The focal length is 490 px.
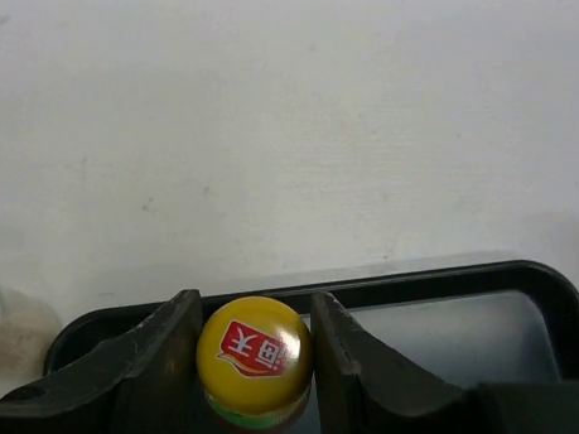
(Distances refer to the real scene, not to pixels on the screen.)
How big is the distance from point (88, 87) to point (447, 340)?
12.50 inches

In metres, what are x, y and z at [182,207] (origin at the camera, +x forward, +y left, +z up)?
(0.346, 0.076, 0.006)

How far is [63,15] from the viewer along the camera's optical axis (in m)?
0.394

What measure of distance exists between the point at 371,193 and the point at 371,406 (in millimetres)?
303

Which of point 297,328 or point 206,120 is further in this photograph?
point 206,120

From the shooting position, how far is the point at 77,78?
37.5 centimetres

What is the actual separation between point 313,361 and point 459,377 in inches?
8.71

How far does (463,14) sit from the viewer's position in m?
0.419

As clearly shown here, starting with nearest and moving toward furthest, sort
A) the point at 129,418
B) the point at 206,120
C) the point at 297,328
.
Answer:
1. the point at 129,418
2. the point at 297,328
3. the point at 206,120

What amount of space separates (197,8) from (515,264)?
1.013 ft

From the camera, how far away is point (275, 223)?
13.61 inches

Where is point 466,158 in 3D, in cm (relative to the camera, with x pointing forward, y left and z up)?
(37.3, -13.1, 4.3)

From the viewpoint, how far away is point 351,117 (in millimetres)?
379

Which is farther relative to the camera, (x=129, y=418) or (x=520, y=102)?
(x=520, y=102)

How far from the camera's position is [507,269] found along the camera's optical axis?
32.3 cm

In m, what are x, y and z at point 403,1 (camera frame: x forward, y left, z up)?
(0.419, -0.093, 0.177)

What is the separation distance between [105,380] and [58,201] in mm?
297

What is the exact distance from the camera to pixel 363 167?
1.199 ft

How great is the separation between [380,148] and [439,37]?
0.377 ft

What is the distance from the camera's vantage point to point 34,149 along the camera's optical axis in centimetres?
35.3

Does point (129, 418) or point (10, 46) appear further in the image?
point (10, 46)

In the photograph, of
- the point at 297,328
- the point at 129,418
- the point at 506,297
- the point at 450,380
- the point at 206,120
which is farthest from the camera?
the point at 206,120

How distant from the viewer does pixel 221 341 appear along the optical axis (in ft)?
0.432
